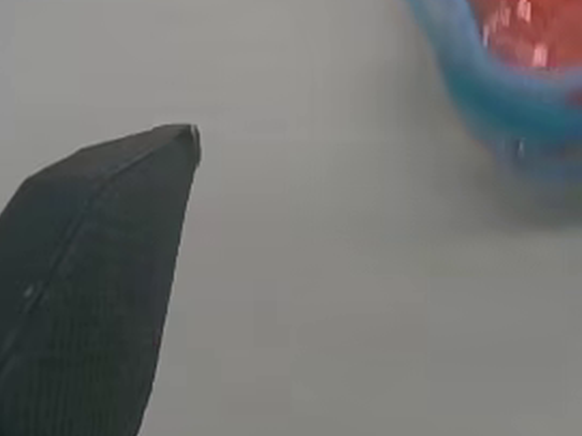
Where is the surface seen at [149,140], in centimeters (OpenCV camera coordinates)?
(-1.5, -0.9, 9.7)

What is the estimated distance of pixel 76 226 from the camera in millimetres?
72

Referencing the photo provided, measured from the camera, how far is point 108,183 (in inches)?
3.07

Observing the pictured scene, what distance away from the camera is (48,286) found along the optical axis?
67 millimetres

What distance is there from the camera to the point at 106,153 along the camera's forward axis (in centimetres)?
8.8

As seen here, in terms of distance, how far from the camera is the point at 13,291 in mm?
67

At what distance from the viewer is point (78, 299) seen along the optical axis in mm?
71

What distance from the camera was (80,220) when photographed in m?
0.073

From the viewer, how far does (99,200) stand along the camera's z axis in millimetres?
75

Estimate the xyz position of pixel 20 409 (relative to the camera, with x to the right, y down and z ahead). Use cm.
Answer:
(-1.8, 1.3, 6.4)

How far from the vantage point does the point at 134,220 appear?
3.28 inches
